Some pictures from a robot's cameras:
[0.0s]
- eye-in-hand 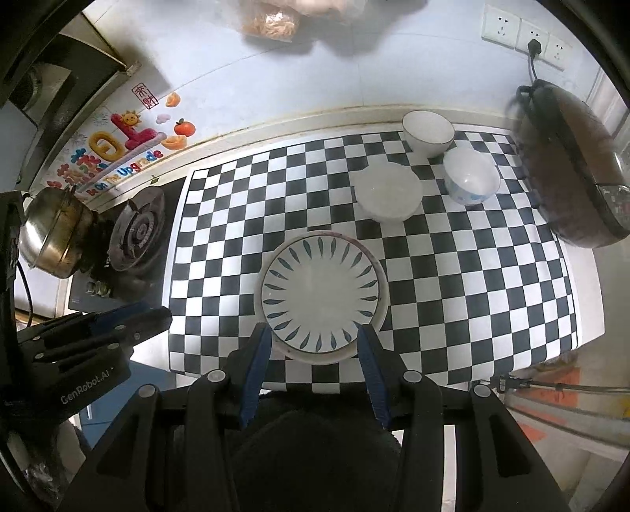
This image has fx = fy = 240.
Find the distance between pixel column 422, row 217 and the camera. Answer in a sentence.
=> The depth is 402 mm.
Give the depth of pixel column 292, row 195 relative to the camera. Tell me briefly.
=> Estimated at 473 mm.
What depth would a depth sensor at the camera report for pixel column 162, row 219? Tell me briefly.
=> Looks like 520 mm.
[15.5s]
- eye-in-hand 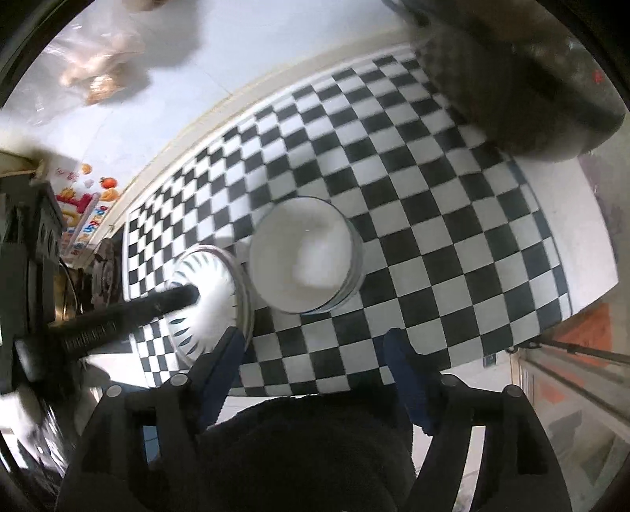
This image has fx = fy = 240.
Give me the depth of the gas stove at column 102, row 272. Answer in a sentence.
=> It's roughly 623 mm from the lens.
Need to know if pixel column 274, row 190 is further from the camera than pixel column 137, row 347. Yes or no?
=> No
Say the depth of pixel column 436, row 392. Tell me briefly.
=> Roughly 72 mm from the viewpoint.
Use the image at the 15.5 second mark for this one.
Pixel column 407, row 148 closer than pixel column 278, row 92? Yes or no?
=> Yes
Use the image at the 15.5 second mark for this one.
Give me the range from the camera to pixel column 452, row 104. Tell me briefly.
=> Looks like 278 mm.
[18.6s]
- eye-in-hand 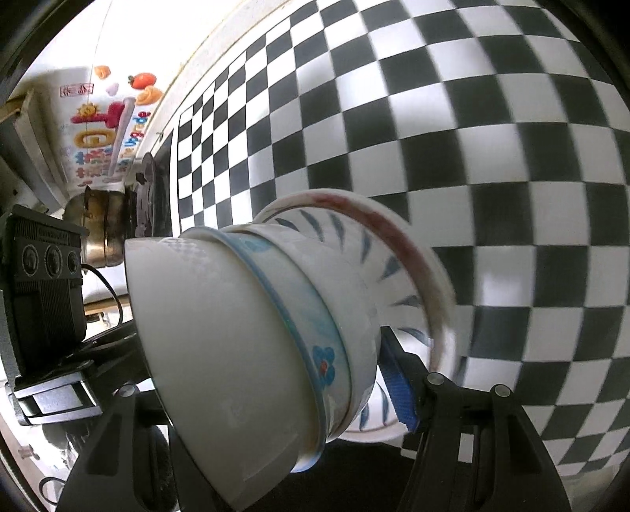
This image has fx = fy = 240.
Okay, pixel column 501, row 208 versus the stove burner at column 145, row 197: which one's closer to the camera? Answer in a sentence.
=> Pixel column 501, row 208 is nearer.
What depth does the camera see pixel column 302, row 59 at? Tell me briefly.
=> 210 mm.
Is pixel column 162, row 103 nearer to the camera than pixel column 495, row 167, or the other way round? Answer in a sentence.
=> That would be pixel column 495, row 167.
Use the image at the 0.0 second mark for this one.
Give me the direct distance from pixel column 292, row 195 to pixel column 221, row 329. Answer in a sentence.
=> It comes to 290 mm.
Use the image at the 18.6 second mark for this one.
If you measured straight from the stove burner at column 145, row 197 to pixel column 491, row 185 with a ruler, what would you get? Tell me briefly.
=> Roughly 753 mm.
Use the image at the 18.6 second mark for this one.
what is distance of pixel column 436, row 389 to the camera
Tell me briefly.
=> Depth: 75 mm.
